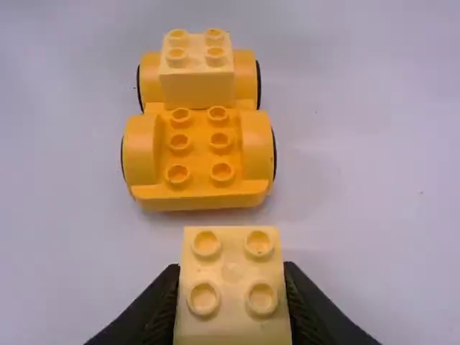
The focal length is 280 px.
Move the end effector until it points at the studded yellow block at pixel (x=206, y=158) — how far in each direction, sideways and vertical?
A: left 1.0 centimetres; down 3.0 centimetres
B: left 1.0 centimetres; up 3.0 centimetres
B

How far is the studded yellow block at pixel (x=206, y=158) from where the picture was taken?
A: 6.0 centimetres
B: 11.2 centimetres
B

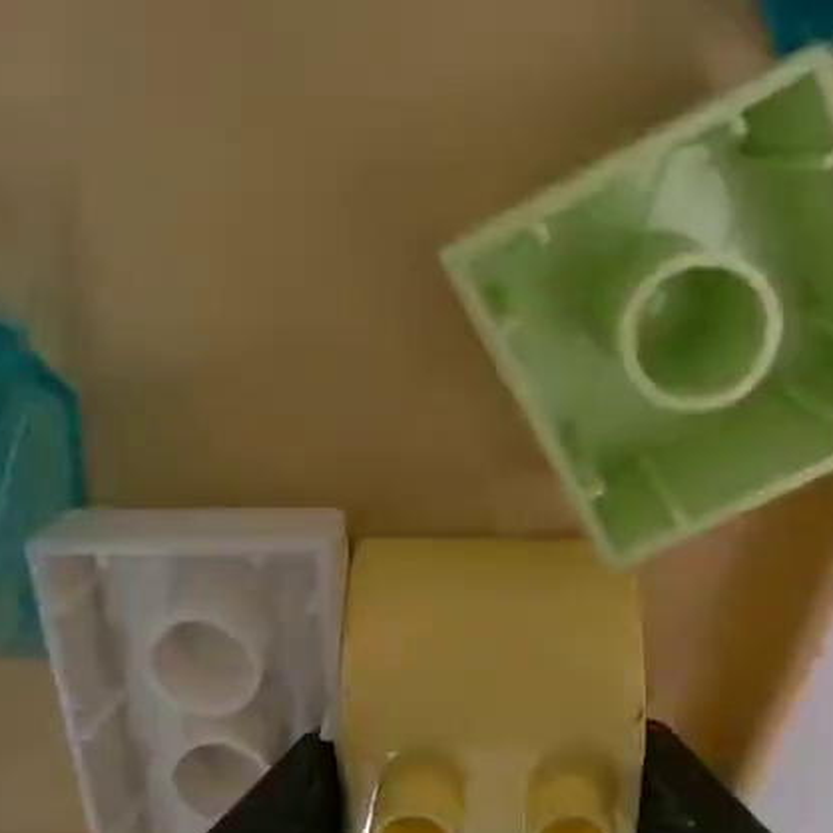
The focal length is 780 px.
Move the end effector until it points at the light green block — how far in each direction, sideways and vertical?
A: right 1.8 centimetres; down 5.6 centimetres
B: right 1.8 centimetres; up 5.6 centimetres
B

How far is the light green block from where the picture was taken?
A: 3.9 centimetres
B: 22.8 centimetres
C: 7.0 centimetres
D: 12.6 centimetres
C

